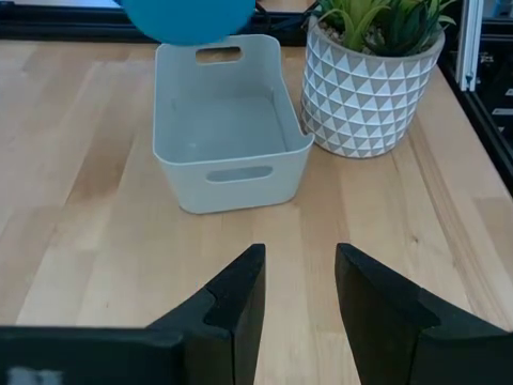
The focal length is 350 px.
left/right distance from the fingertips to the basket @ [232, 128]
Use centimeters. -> 5.3 centimeters left or so.
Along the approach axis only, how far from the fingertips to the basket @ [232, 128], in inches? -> Close to 12.8 inches.
